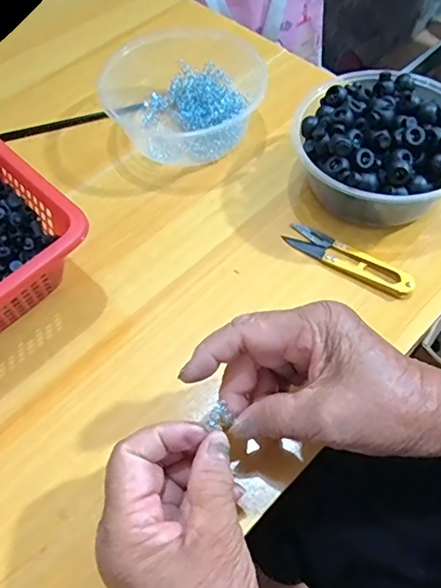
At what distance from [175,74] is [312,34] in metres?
0.34

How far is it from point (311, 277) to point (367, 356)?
0.14m

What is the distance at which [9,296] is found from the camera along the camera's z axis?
332 mm

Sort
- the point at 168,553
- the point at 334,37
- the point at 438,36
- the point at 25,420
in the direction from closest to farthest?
1. the point at 168,553
2. the point at 25,420
3. the point at 334,37
4. the point at 438,36

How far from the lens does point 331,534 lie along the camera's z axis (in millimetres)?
307

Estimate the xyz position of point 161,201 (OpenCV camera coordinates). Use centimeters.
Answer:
(-5.1, -8.0, 42.9)

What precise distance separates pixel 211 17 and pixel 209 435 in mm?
483

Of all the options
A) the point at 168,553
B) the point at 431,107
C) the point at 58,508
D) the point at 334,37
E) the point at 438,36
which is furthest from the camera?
the point at 438,36

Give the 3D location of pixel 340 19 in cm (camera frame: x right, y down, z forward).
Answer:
(25.5, -58.2, 104.8)

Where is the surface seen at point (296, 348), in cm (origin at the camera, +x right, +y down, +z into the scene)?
(3.9, 2.8, 25.5)

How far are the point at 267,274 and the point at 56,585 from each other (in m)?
0.24

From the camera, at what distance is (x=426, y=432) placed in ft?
0.80

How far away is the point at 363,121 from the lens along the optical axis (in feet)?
1.23

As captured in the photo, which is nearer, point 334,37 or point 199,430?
point 199,430

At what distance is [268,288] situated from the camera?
0.38 meters

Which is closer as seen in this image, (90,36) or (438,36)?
(90,36)

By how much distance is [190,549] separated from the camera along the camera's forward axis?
0.23 m

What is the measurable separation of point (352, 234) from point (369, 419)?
0.633 ft

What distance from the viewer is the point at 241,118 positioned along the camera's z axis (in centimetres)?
44.7

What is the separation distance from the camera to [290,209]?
1.363 feet

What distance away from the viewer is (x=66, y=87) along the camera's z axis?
527 millimetres

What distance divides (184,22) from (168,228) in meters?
0.29

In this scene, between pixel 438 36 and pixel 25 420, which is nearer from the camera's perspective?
pixel 25 420
